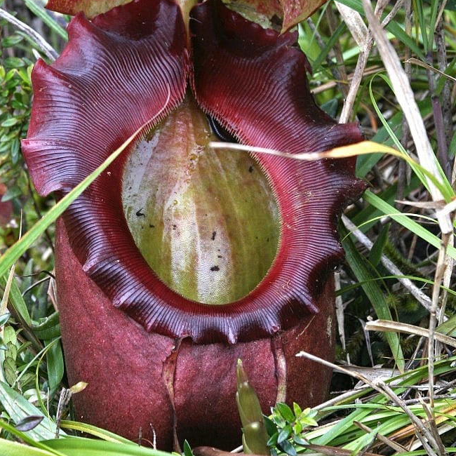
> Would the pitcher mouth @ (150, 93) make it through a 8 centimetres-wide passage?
no
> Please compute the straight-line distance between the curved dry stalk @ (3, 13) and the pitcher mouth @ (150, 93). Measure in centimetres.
10.8 centimetres
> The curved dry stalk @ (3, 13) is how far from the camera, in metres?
0.656 metres
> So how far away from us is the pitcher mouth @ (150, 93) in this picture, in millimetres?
600 millimetres
